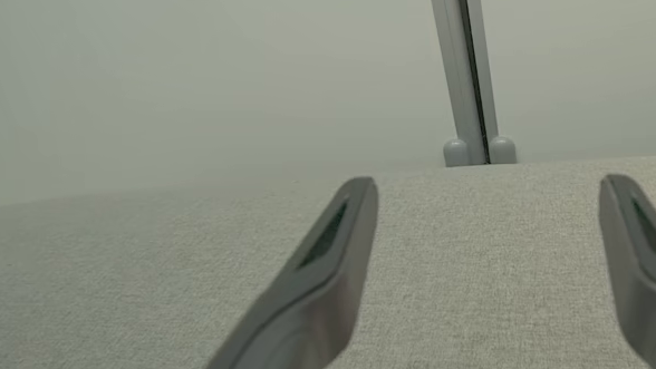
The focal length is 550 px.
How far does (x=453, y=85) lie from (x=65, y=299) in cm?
54.3

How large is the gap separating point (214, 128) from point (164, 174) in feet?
0.487

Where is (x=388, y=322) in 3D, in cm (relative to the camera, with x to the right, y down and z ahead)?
(3.4, 7.9, 32.2)

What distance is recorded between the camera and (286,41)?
0.856m

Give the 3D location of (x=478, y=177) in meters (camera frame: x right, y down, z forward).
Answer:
(0.127, -0.005, 0.466)

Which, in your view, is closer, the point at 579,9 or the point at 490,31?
the point at 579,9

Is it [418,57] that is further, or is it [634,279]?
[418,57]

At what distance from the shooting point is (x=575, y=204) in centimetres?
38.0

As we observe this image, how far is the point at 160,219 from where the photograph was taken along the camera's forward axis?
21.54 inches

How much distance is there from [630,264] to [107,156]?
1116mm

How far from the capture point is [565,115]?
2.448ft

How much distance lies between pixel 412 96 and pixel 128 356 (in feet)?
1.845

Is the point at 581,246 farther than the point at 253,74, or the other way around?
the point at 253,74

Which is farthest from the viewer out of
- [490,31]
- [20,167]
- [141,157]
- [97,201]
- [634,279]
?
[20,167]

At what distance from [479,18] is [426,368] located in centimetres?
56.5

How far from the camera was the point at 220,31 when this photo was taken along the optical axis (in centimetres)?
88.7

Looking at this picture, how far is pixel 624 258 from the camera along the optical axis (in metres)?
0.081

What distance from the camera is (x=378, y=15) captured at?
0.779 meters

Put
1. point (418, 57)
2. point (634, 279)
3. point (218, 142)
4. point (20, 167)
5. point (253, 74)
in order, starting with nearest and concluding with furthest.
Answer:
point (634, 279), point (418, 57), point (253, 74), point (218, 142), point (20, 167)

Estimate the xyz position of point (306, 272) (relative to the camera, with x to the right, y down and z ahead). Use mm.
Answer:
(-3, 13, 87)

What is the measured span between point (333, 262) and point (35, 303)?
43.1 centimetres

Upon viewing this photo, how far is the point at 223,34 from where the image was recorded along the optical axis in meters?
0.887

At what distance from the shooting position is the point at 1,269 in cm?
53.8
